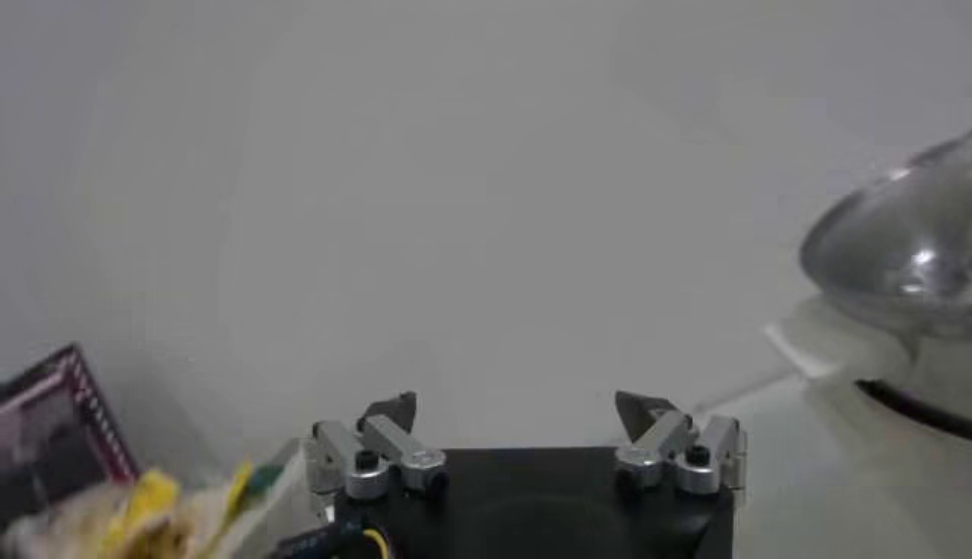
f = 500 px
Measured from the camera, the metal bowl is 368 millimeters away.
